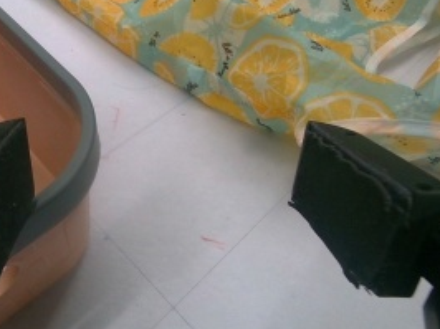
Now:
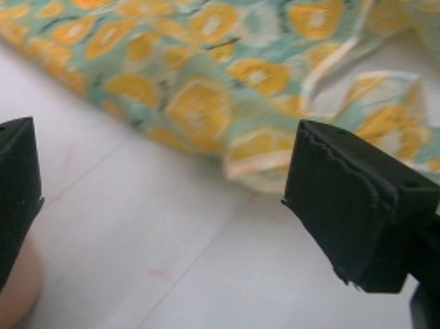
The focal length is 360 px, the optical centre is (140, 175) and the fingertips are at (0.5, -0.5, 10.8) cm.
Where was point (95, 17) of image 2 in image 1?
out of view
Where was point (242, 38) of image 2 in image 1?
[302, 11]
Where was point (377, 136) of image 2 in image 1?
out of view
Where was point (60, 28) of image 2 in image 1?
out of view
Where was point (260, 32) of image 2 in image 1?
[321, 6]
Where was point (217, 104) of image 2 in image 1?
[291, 66]
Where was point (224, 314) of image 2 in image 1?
[279, 287]
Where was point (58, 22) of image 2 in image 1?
out of view
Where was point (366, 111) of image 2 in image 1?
out of view
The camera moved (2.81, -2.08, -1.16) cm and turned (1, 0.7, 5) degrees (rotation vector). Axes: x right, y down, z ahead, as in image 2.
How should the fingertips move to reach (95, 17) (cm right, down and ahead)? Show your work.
Same point in image 1: out of view, so can't triangulate
Depth by eye ≈ 31.7 cm
Right of the camera = (x − centre x) × depth / focal length = (95 − 140) × 31.7 / 360 = -4.0 cm
Down from the camera = (y − centre y) × depth / focal length = (17 − 175) × 31.7 / 360 = -13.9 cm
From the fingertips = (right, down, depth) − fingertips = (-4.0, -13.9, 31.7) − (0.5, -0.5, 10.8) = (-4.5, -13.4, 20.9) cm
Would closing now pinch that exact spot? no
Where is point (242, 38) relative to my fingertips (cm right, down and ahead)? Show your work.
Same point in image 1: (302, 11)
Lens distortion: small
Corrected for the turn = (302, 11) rotated by (-1, -0.7, -5) degrees = (281, 6)
Parallax in x = 281 − 242 = 39 px
Pixels from centre = 281 − 140 = 141 px
Depth = (focal length × move right − pixels from centre × move ahead) / parallax = (360 × 2.81 − 141 × (-1.16)) / 39 = (1011.6 − (-163.56)) / 39 = 1175.16 / 39 = 30.1 cm
Right of the camera = (x − centre x) × depth / focal length = (242 − 140) × 30.1 / 360 = 8.5 cm
Down from the camera = (y − centre y) × depth / focal length = (38 − 175) × 30.1 / 360 = -11.5 cm
From the fingertips = (right, down, depth) − fingertips = (8.5, -11.5, 30.1) − (0.5, -0.5, 10.8) = (8.0, -11.0, 19.3) cm
Would closing now pinch that exact spot? no
